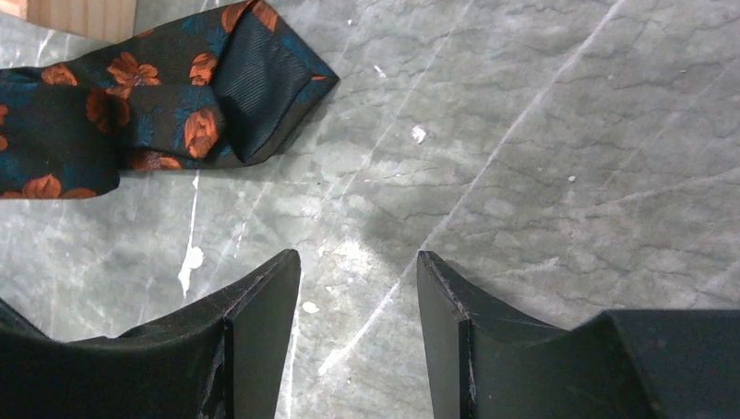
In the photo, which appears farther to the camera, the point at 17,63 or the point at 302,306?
the point at 17,63

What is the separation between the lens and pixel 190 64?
0.194 m

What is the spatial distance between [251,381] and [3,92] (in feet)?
0.632

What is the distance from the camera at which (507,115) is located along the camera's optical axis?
137mm

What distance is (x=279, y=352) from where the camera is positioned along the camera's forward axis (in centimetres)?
11.9

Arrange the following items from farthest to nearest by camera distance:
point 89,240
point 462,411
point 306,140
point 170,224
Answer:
1. point 89,240
2. point 170,224
3. point 306,140
4. point 462,411

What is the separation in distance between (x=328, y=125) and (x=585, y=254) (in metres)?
0.110

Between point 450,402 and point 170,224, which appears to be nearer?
point 450,402

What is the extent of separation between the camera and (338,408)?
0.617 feet

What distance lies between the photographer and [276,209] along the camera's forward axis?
190 millimetres

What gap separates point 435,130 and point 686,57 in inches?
3.02

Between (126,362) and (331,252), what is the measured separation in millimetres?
132

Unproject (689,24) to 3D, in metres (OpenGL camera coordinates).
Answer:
(0.091, 0.052, -0.112)

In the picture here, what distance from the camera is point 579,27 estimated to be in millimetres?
124

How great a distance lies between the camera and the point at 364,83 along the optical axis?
16.1 cm

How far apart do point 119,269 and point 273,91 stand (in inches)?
6.80

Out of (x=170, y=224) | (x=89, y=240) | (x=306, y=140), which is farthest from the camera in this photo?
(x=89, y=240)

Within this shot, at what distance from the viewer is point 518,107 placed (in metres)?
0.135

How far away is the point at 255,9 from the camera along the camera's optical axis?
0.577 ft

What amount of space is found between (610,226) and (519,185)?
31mm

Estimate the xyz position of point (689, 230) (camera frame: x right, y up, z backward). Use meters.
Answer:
(0.095, -0.006, -0.117)

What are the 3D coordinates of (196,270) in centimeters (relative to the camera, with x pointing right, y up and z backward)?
(-9.6, -3.4, -22.2)
